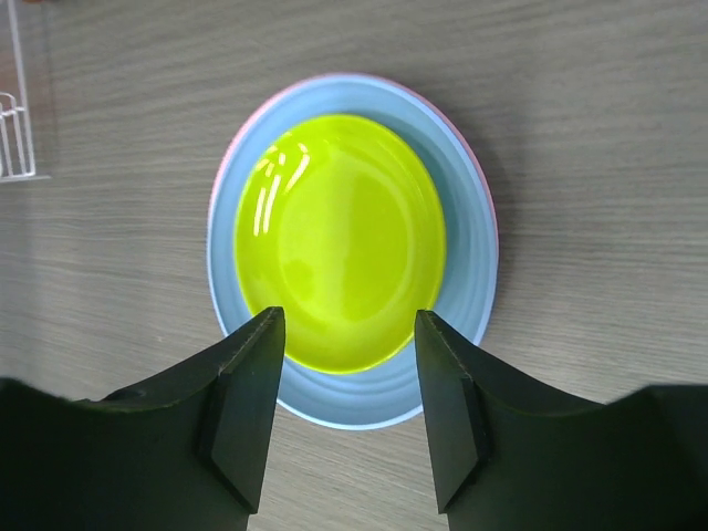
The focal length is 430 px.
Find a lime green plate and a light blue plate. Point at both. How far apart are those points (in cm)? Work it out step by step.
Lime green plate: at (340, 231), depth ≈ 26.5 cm
Light blue plate: at (379, 397), depth ≈ 24.9 cm
Gap in the image plane ≈ 9.9 cm
Depth gap = 26.5 - 24.9 = 1.6 cm
Straight-line distance = √(gap in the image plane² + depth gap²) = √(9.9² + 1.6²) = 10.0 cm
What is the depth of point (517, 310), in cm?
23.5
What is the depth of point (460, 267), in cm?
23.1
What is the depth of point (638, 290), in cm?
20.7
